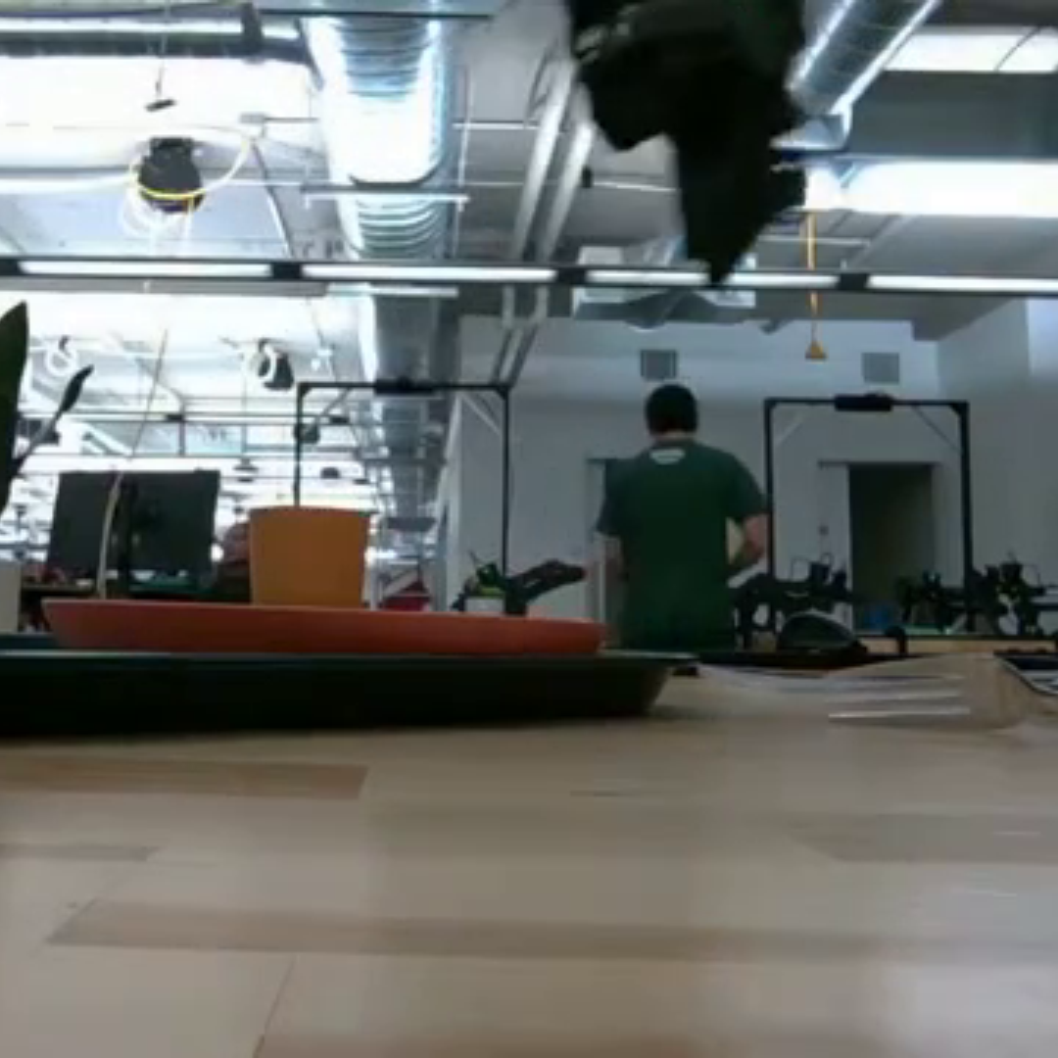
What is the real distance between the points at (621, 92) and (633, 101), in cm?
1.2
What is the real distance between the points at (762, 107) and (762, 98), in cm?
0.5
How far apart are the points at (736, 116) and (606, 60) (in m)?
0.084
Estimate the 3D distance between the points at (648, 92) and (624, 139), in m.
0.040
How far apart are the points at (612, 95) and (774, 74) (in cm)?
8.4
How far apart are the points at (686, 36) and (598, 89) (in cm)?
10.2
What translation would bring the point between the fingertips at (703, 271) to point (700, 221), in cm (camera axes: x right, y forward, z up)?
-0.9, -2.6, 1.8
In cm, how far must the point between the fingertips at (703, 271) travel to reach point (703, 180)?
4.8
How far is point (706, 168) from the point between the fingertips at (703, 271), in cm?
5.3
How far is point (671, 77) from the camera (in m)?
0.501
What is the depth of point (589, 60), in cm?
51.2
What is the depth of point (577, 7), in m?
0.557
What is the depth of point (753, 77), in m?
0.466
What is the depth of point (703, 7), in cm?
42.7
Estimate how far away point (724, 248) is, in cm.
52.4
